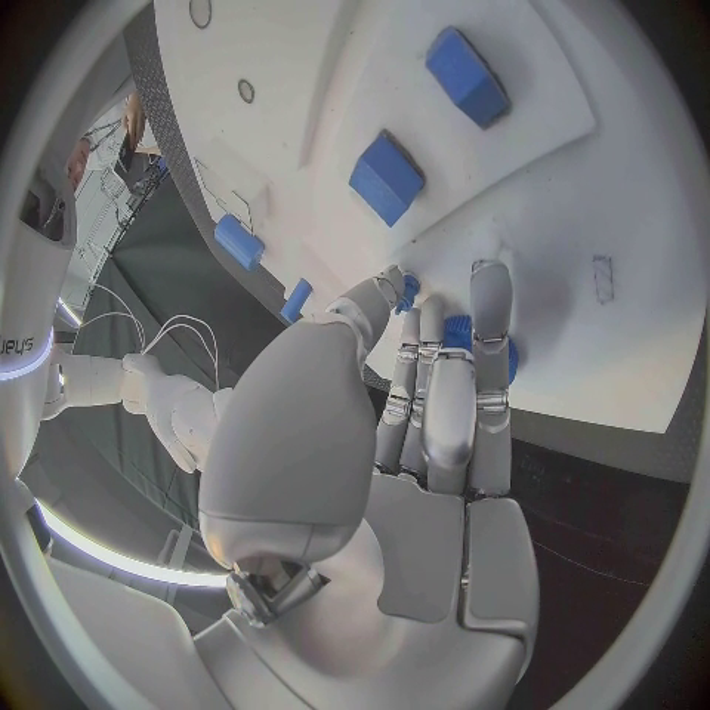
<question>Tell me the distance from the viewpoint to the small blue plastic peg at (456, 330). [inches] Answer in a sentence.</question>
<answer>The distance between the lens and the small blue plastic peg at (456, 330) is 4.2 in.</answer>
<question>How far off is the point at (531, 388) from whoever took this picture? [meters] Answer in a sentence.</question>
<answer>In camera coordinates, the point at (531, 388) has a depth of 0.112 m.</answer>
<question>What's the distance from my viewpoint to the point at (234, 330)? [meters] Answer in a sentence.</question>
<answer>In this image, the depth of the point at (234, 330) is roughly 1.063 m.</answer>
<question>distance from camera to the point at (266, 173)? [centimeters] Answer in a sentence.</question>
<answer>In this image, the depth of the point at (266, 173) is roughly 11.3 cm.</answer>
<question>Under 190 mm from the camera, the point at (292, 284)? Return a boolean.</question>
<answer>false</answer>
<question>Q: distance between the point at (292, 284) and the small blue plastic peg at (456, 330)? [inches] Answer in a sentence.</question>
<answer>The 3D distance between the point at (292, 284) and the small blue plastic peg at (456, 330) comes to 8.1 in.</answer>
